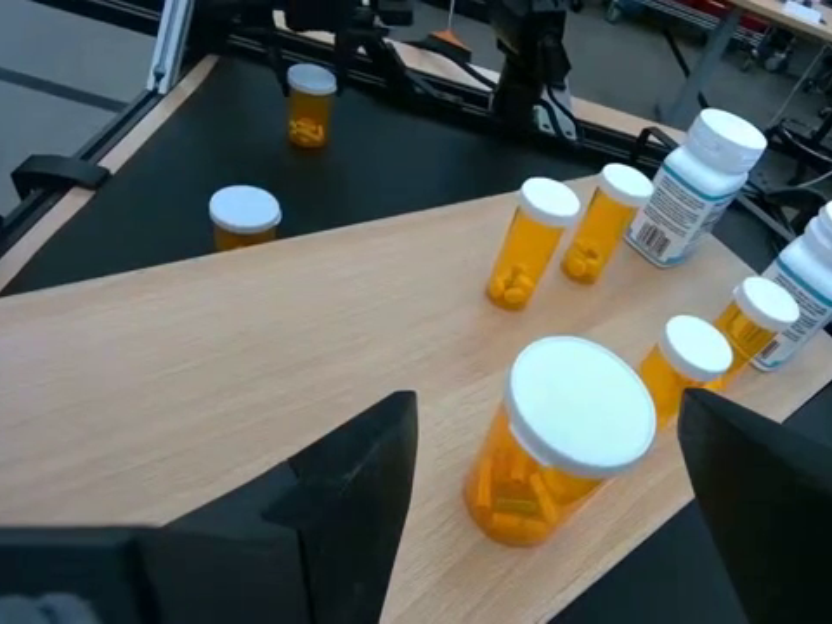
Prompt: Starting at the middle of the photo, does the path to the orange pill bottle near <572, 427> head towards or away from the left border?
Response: away from

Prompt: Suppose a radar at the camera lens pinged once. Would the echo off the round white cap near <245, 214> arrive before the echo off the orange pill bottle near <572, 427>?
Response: no

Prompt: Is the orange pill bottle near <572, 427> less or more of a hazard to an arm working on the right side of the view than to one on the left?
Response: more

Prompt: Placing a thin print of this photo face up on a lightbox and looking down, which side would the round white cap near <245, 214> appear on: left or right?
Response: left

